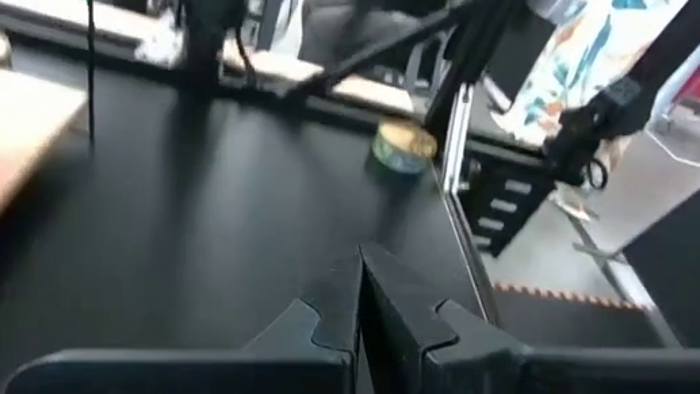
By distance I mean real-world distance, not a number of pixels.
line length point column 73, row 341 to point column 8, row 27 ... 47.0 centimeters
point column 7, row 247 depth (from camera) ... 32.8 centimeters
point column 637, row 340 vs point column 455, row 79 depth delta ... 126.5 centimeters
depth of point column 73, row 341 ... 29.3 centimeters
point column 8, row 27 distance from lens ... 53.1 centimeters
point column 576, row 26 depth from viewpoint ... 296.7 centimeters
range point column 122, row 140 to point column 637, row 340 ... 212.7 centimeters
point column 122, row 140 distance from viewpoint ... 46.3 centimeters
